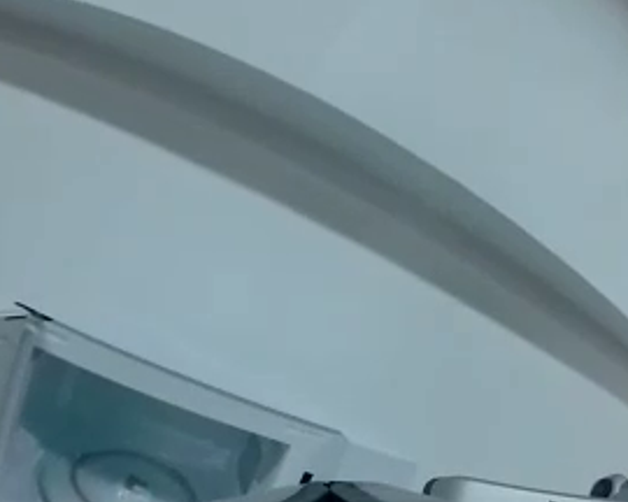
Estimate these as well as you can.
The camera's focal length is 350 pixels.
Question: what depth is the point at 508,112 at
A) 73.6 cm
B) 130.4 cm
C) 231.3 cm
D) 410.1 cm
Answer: A) 73.6 cm

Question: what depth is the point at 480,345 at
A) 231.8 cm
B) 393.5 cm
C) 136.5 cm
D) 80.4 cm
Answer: D) 80.4 cm

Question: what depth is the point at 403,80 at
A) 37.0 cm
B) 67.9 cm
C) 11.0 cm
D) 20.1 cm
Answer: B) 67.9 cm

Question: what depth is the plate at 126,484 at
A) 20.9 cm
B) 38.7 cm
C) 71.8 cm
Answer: B) 38.7 cm

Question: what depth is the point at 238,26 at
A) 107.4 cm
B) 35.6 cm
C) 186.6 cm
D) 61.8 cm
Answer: D) 61.8 cm

